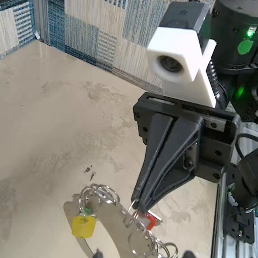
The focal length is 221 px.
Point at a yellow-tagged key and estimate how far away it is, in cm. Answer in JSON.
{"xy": [83, 226], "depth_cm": 21.7}
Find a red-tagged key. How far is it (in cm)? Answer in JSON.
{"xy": [151, 220], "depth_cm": 18.7}
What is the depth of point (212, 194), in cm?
55.3
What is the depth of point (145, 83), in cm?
81.2
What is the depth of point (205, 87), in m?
0.187
